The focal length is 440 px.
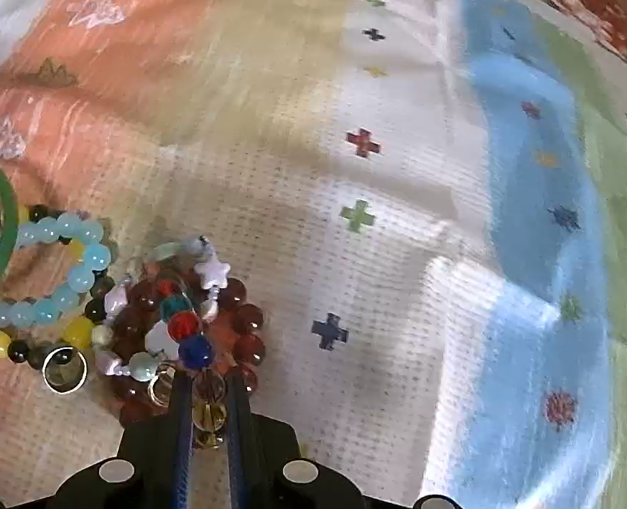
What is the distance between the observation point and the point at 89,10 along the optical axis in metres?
0.246

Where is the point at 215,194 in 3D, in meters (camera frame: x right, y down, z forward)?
(-0.046, -0.029, 0.204)

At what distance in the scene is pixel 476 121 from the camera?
11.13 inches

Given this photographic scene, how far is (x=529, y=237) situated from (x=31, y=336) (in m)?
0.268

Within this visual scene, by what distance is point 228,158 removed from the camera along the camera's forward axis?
0.207 m

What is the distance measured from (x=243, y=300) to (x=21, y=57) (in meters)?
0.217

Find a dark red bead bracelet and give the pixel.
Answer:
(250, 316)

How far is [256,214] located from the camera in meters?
0.205

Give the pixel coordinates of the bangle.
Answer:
(9, 207)

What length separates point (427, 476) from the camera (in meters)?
0.169

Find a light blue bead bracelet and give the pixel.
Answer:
(63,230)

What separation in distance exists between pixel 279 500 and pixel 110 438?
4.47 inches

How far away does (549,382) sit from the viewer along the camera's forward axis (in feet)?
0.692

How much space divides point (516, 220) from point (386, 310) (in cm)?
11.5

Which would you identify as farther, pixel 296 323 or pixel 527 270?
pixel 527 270

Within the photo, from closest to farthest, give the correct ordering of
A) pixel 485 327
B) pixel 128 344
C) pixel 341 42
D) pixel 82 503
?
pixel 82 503 < pixel 128 344 < pixel 485 327 < pixel 341 42

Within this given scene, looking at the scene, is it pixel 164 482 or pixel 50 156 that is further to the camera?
pixel 50 156

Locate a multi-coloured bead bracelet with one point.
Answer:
[191, 349]

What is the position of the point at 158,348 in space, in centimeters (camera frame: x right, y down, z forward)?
(-6.1, 3.7, 16.4)

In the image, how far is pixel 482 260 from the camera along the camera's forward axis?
0.713ft

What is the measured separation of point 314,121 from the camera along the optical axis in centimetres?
24.0

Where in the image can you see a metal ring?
(47, 366)
